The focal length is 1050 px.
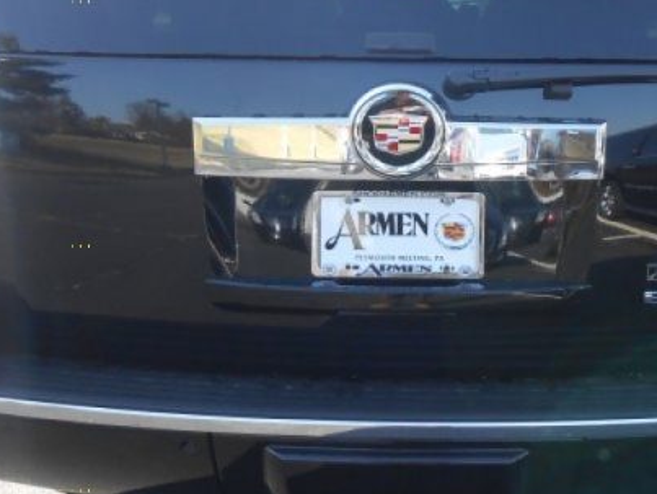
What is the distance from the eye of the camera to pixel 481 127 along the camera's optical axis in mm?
2053

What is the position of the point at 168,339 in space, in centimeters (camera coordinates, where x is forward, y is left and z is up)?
(229, 34, -20)

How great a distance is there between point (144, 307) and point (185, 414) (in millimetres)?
267

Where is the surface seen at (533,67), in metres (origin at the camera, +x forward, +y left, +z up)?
(2.07, -0.41, 0.36)

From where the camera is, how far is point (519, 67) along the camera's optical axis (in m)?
2.07

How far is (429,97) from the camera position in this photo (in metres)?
2.05

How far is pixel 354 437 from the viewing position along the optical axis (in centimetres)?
209

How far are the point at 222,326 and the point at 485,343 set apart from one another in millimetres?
555

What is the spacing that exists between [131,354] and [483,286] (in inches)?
30.3

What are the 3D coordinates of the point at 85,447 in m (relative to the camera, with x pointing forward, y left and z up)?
(2.21, 0.49, -0.40)

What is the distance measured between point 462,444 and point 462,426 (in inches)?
1.4

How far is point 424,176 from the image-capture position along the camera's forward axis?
2074mm

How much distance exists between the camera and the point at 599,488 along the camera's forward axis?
7.08 feet

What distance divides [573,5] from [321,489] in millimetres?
1110

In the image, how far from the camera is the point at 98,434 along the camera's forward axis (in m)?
2.18

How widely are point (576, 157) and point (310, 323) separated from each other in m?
0.65

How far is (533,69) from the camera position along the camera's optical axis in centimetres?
207

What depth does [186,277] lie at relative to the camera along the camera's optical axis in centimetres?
224
